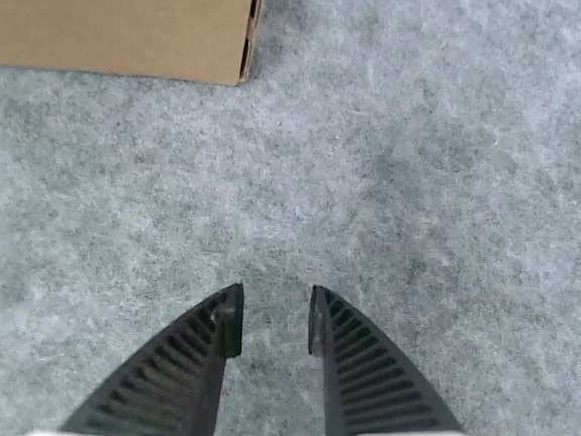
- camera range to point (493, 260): 16.6 centimetres.
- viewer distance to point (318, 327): 11.1 centimetres.
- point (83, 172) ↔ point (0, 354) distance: 6.1 centimetres.
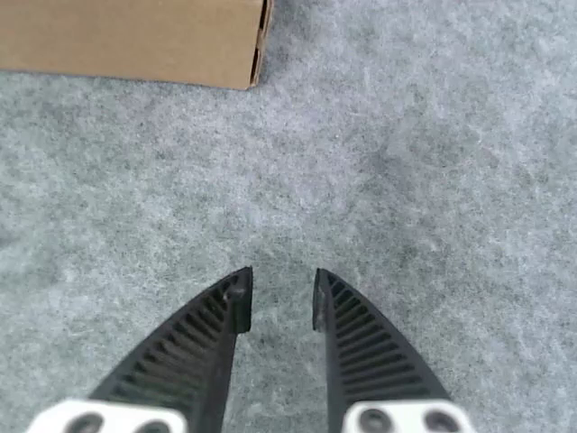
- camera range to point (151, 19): 12.8 centimetres.
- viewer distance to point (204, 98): 16.1 centimetres.
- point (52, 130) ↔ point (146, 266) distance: 6.2 centimetres.
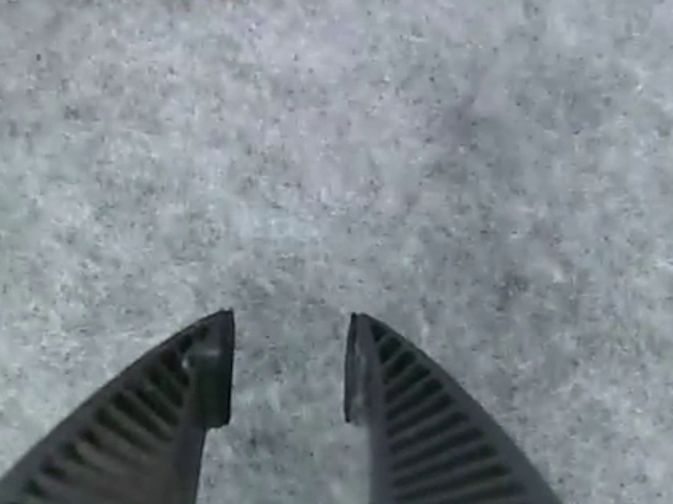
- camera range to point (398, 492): 8.7 centimetres.
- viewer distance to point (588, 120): 17.3 centimetres.
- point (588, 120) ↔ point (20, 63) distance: 13.0 centimetres.
